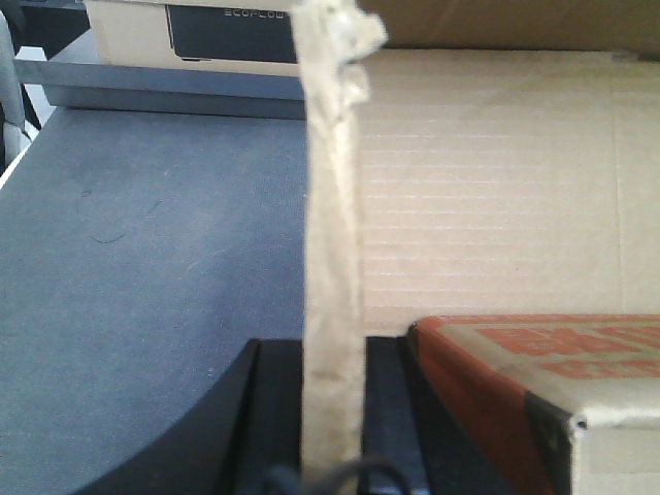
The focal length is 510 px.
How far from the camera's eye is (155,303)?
0.59m

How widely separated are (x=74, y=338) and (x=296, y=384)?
52.4cm

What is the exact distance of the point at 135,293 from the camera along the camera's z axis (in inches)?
23.64

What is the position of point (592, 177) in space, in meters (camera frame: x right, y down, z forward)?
(0.147, -0.025, 0.274)

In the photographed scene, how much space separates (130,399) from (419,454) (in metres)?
0.49

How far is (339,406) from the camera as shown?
76mm

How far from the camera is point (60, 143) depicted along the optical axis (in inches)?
31.74

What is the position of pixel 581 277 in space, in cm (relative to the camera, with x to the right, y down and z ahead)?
(14.0, 2.8, 27.2)

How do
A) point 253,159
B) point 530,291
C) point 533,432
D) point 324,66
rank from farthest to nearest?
point 253,159
point 530,291
point 533,432
point 324,66

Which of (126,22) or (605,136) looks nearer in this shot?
(605,136)

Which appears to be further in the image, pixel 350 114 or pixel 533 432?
pixel 533 432

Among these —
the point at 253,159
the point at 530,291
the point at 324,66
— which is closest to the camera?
the point at 324,66

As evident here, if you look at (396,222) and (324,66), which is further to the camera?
(396,222)

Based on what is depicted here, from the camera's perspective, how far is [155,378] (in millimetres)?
519

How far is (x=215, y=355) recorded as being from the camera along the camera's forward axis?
544mm

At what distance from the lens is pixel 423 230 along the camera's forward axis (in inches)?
10.47

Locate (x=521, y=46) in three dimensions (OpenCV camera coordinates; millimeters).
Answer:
(110, -96, 278)

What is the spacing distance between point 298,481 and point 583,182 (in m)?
0.25

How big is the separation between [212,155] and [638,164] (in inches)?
22.86

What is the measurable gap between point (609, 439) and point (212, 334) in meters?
0.48

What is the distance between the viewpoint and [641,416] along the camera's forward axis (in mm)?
117

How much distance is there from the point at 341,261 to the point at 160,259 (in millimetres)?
613

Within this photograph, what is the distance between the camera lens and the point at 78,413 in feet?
1.58
